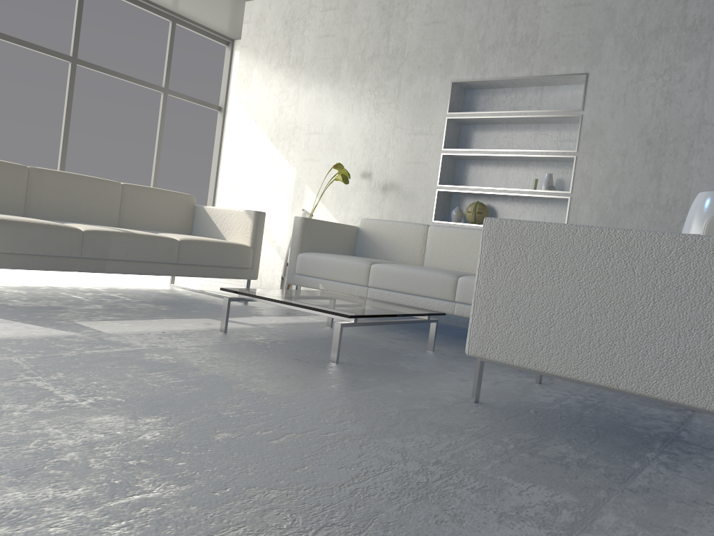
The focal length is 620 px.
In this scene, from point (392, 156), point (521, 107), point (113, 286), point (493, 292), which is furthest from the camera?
point (392, 156)

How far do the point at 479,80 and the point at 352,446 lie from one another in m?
3.33

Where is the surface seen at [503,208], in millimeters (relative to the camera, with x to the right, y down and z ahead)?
(1011, -410, 4257)

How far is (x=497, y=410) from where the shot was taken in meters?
1.94

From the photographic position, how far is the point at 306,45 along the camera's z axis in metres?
5.11

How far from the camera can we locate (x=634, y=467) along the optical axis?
1.53 meters

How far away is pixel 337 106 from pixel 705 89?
8.45ft

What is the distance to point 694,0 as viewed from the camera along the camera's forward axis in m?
3.43

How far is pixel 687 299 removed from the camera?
1.59 m

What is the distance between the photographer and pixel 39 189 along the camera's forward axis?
339cm

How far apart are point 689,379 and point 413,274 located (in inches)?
76.3

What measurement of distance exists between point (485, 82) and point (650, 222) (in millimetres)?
1465

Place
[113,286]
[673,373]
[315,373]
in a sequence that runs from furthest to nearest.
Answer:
[113,286] → [315,373] → [673,373]

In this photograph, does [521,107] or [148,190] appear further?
[521,107]

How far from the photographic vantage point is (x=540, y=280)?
181 cm

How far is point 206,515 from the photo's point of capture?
3.21 ft

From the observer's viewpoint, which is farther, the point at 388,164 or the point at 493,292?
the point at 388,164

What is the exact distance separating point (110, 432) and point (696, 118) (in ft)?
11.1

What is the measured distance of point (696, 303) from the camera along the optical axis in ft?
5.16

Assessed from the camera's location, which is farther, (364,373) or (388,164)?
(388,164)

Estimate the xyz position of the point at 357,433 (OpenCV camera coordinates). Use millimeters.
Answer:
(1, 403, 1506)

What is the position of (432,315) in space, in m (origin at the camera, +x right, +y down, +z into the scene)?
(0.35, 0.22, 2.85)

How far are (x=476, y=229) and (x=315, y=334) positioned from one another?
56.0 inches
